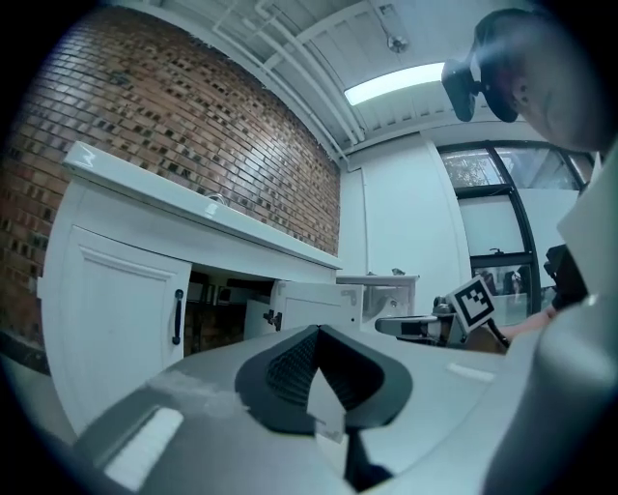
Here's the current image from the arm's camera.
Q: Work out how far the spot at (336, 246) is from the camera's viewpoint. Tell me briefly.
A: The spot at (336, 246) has a depth from the camera of 1712 mm.
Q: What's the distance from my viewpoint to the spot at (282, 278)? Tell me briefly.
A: The estimated depth of the spot at (282, 278) from the camera is 482 mm.
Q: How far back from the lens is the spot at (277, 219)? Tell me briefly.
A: The z-distance from the camera to the spot at (277, 219) is 1063 mm.
